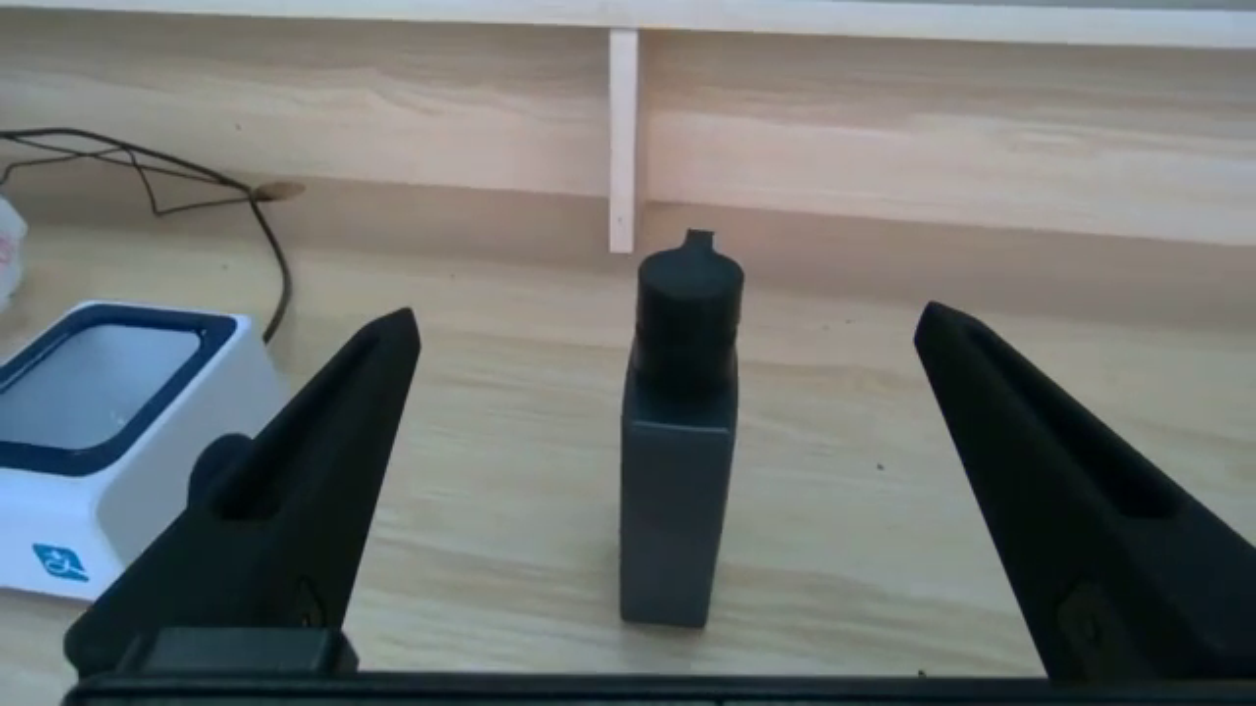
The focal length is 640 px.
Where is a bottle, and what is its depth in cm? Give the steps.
Location: (680, 491)
Endpoints: (621, 423), (734, 432)
Span in the image = sqrt((734 - 621)**2 + (432 - 423)**2) = 113 px
Actual span ~ 3.3 cm
Distance = focal length * actual span / span in the image = 640 * 3.3 / 113 = 18.7 cm
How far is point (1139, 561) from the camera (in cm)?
6.9
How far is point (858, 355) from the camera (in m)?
0.383
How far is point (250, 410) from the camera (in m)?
0.299
